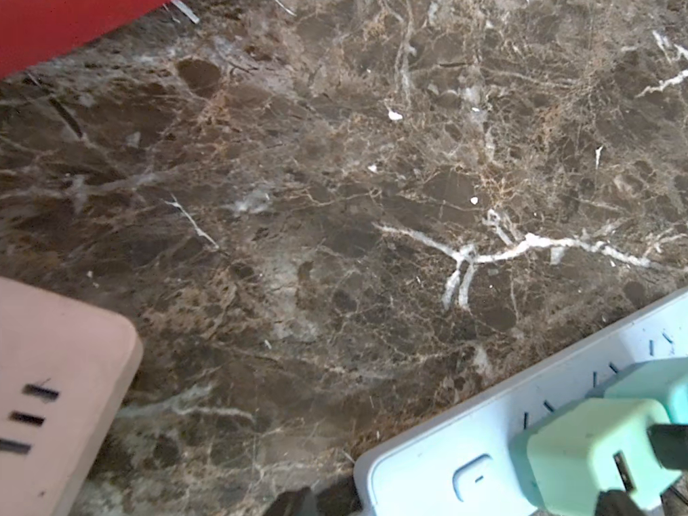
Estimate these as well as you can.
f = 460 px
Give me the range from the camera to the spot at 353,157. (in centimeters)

22

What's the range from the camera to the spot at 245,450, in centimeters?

18

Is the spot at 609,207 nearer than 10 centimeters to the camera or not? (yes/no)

No.

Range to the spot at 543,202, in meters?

0.24

